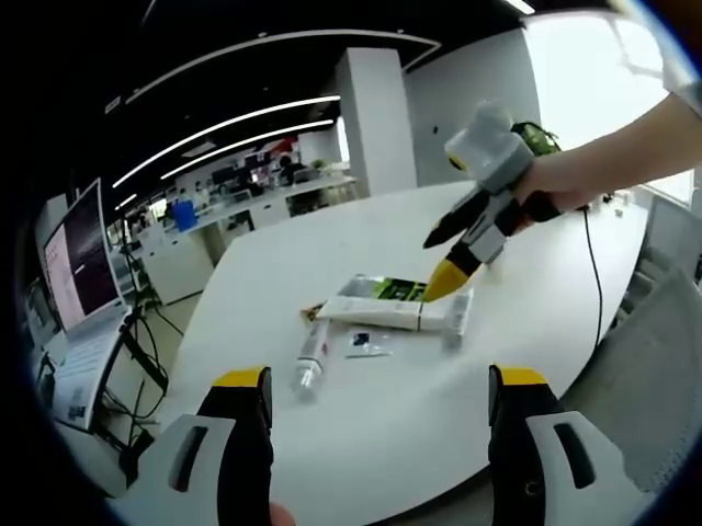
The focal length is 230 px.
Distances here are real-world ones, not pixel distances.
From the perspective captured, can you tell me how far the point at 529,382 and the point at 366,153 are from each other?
2.88 m

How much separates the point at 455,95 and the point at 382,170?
148.2cm

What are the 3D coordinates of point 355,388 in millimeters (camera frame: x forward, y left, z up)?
(249, 21, -140)

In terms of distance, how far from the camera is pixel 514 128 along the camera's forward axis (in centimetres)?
16.8

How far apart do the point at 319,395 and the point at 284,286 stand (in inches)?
11.86

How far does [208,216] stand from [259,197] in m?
0.74

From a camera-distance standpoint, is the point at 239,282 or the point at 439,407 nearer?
the point at 439,407

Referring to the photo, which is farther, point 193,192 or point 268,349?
point 193,192

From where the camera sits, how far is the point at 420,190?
1.23 m

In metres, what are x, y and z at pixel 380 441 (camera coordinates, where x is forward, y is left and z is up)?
(0.185, -0.006, -0.169)

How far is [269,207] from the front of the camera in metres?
2.14

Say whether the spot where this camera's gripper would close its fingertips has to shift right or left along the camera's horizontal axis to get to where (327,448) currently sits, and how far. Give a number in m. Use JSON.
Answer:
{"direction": "left", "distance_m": 0.045}

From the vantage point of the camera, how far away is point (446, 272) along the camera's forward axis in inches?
8.14

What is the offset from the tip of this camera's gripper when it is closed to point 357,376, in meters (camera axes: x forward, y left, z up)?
(0.139, 0.018, -0.080)

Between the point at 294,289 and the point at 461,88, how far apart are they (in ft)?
10.36

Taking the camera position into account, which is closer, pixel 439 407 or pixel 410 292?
pixel 439 407

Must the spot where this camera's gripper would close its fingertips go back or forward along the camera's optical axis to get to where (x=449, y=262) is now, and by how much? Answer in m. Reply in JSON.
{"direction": "forward", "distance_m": 0.082}

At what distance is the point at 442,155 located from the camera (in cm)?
293.7

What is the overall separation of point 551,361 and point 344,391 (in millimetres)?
262

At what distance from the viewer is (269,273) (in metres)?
0.56

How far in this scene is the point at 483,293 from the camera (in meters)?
0.36

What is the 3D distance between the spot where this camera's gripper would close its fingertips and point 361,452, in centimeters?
13.8

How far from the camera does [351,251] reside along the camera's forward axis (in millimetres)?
601

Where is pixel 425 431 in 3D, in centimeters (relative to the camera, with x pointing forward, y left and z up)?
(18.7, -5.1, -16.1)

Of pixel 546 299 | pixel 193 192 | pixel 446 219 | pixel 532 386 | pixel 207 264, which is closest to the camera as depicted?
pixel 532 386

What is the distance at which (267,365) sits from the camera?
0.29 m

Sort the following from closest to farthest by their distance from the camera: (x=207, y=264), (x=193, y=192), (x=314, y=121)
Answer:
1. (x=207, y=264)
2. (x=193, y=192)
3. (x=314, y=121)
